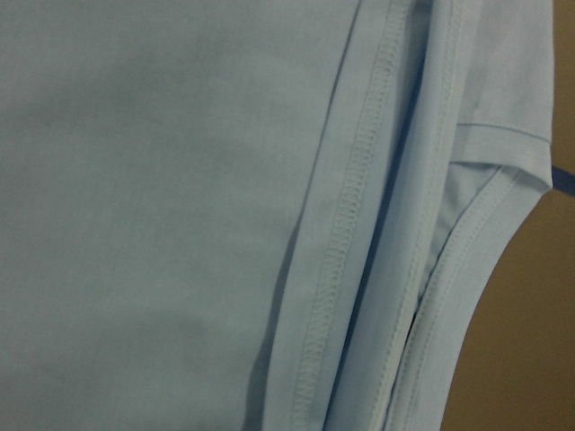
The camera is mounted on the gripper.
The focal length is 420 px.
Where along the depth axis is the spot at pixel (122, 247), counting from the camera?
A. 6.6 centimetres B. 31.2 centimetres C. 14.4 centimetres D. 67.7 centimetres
C.
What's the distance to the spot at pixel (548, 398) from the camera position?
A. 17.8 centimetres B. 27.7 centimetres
A.
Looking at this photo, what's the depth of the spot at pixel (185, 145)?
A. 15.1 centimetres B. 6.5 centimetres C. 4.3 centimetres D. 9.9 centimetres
A.
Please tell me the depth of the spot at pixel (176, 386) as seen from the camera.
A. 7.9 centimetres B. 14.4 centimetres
B.
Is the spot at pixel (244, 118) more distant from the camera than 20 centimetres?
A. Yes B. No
B.
